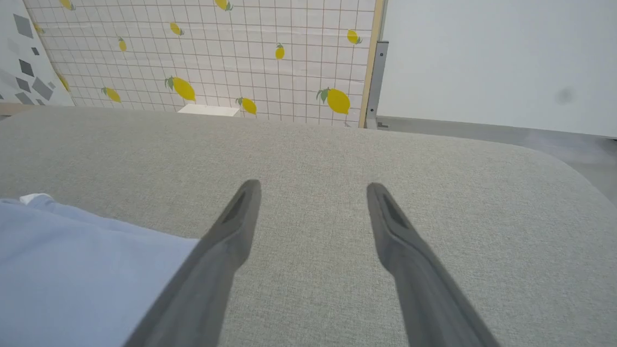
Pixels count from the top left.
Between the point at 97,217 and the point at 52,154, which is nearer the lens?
point at 97,217
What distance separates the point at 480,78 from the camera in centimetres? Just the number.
95.9
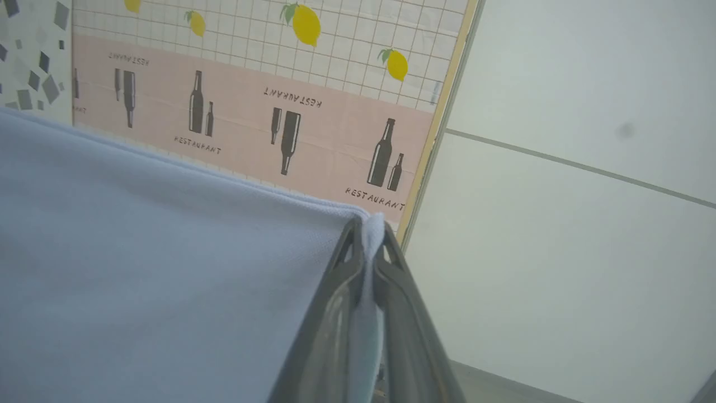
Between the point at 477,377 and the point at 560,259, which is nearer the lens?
point at 560,259
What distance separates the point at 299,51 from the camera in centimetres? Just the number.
74.7
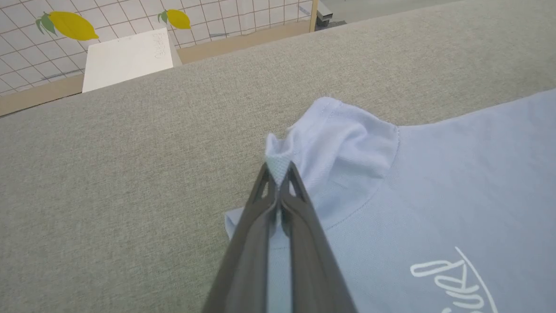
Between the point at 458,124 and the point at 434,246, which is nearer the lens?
point at 434,246
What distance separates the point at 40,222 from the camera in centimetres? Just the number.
15.0
